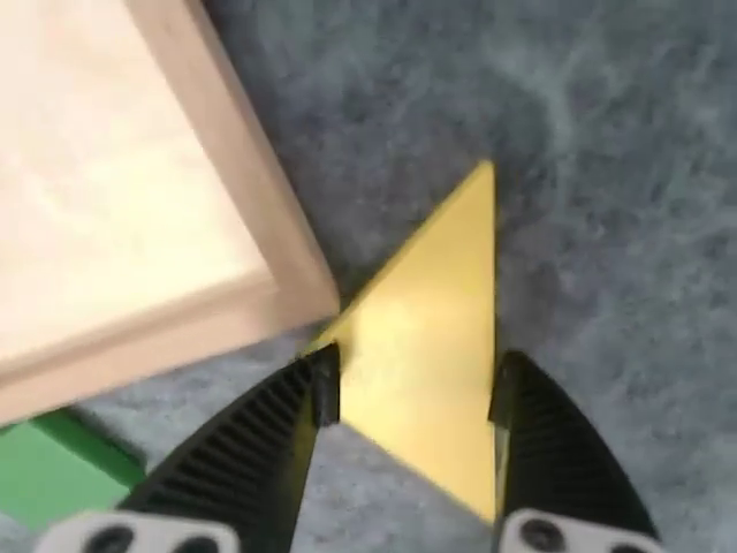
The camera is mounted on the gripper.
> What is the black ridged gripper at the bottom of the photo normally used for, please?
Grasping and holding objects.
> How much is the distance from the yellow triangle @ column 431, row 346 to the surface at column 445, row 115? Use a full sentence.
From the yellow triangle @ column 431, row 346 to the surface at column 445, row 115 it is 5.0 centimetres.
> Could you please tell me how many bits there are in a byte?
Eight bits.
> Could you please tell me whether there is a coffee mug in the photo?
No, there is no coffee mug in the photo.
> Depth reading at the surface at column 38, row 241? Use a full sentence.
In camera coordinates, the surface at column 38, row 241 has a depth of 11.0 centimetres.
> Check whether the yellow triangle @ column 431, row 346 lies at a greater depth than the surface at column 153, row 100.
yes
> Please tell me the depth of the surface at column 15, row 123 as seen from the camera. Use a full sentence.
The distance between the camera and the surface at column 15, row 123 comes out to 9.8 centimetres.
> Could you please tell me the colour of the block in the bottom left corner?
The block in the bottom left corner is green.
